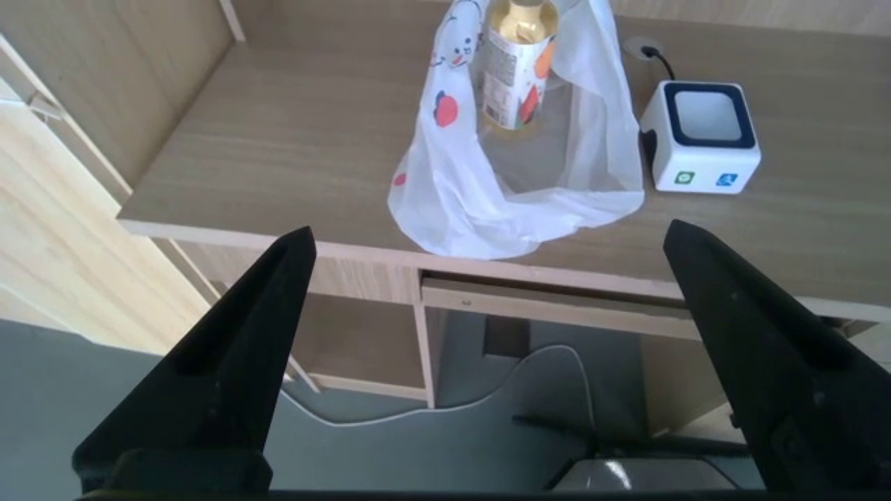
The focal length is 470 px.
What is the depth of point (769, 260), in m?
0.472
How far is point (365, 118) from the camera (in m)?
0.586
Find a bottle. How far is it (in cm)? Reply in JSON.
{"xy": [533, 34], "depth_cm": 46.0}
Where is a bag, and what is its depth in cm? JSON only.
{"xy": [493, 195], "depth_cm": 36.8}
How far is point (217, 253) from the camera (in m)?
0.552
